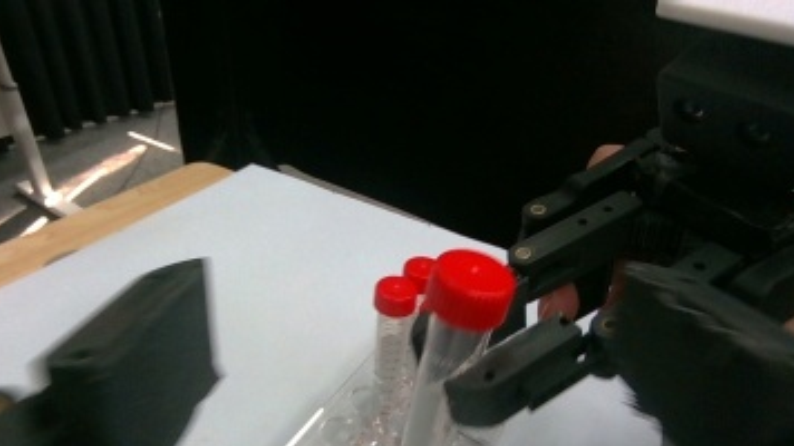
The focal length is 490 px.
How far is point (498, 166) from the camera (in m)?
1.03
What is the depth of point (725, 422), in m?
0.07
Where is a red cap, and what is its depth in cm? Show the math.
Position in the image: (395, 295)
Edges: (395, 277), (395, 315)
Size in pixels = 315 - 277 = 38 px
Actual size ~ 1.9 cm
Distance from the camera = focal length * actual size / size in pixels = 490 * 1.9 / 38 = 24.5 cm
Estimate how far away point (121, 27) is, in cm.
210.8
